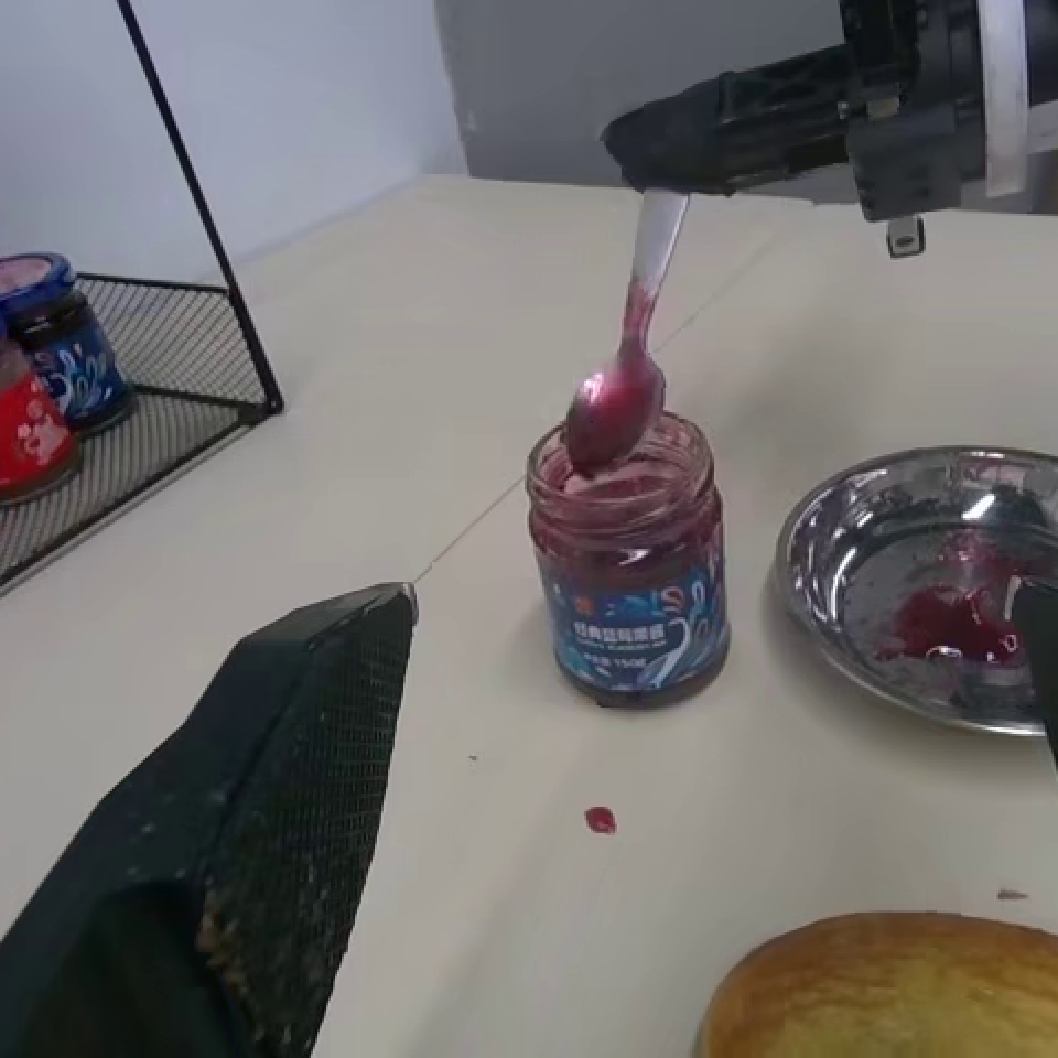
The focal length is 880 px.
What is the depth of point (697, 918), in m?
0.220
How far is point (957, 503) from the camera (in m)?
0.326
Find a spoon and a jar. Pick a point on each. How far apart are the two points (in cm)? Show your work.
Spoon: at (616, 406), depth ~ 24.0 cm
Jar: at (627, 538), depth ~ 23.6 cm
Difference in the image plane ~ 3.6 cm
Depth difference = 24.0 - 23.6 = 0.4 cm
Distance = sqrt(difference in the image plane**2 + depth difference**2) = sqrt(3.6**2 + 0.4**2) = 3.6 cm
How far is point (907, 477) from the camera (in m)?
0.328
